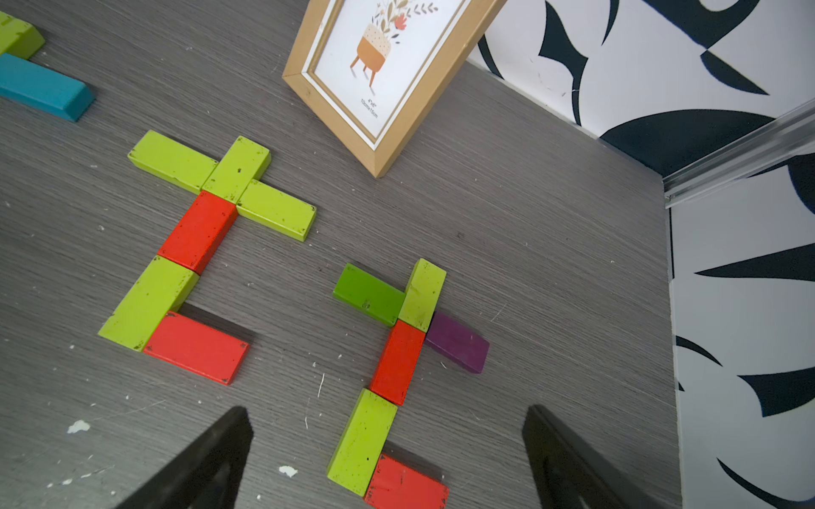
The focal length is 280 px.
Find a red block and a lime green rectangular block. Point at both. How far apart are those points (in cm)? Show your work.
Red block: at (185, 343), depth ≈ 20.1 cm
Lime green rectangular block: at (165, 158), depth ≈ 24.0 cm
Offset across the image ≈ 14.2 cm
Depth offset = 24.0 − 20.1 = 3.9 cm
Straight-line distance = √(offset across the image² + depth offset²) = √(14.2² + 3.9²) = 14.7 cm
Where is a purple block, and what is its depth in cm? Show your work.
Location: (451, 338)
Edges: (430, 325), (485, 360)
Apparent span = √((485 − 430)² + (360 − 325)²) = 65 px
Real span ≈ 5.8 cm
Depth = focal length × real span ÷ apparent span = 280 × 5.8 ÷ 65 = 25.0 cm
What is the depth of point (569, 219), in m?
0.360
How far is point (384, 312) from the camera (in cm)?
24.4
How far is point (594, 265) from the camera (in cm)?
34.6
